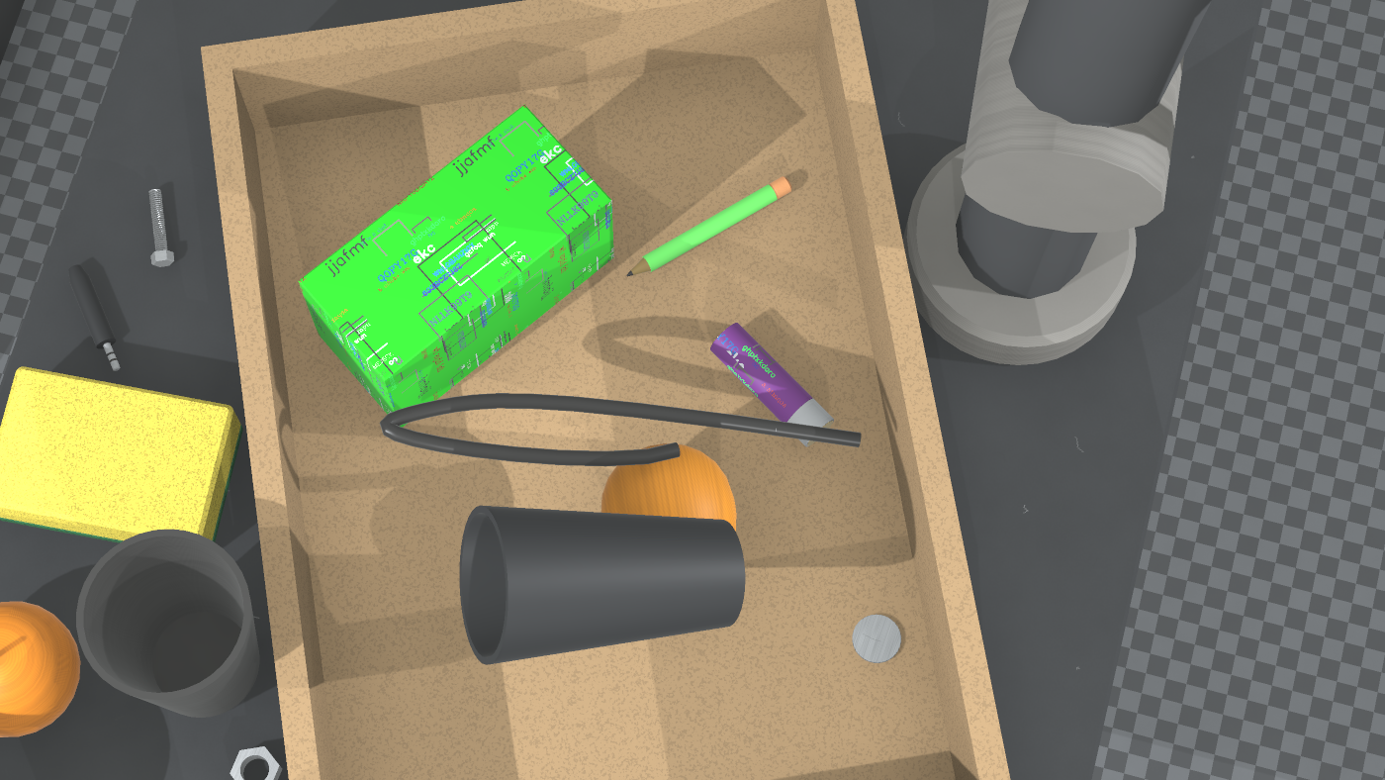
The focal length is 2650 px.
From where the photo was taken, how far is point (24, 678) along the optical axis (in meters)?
1.150

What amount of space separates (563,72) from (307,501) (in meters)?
0.239

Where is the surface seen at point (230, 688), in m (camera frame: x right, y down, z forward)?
(-0.200, 0.129, 1.148)

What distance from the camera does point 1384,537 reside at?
189.8cm

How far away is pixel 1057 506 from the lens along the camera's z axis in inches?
48.56

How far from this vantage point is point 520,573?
1078mm

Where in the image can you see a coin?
[877,638]

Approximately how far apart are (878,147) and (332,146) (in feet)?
0.880

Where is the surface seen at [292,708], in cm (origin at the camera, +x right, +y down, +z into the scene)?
(-17.0, 13.5, 112.5)

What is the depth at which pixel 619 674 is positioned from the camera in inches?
47.40

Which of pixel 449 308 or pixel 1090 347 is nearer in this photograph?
pixel 449 308

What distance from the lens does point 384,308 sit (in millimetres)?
1173

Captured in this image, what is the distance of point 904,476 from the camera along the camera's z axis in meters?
1.206

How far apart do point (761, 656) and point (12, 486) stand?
0.347 m

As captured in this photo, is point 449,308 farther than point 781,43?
No

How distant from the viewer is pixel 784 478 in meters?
1.232

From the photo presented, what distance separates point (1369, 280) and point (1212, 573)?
0.256 metres

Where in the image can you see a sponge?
(113,457)
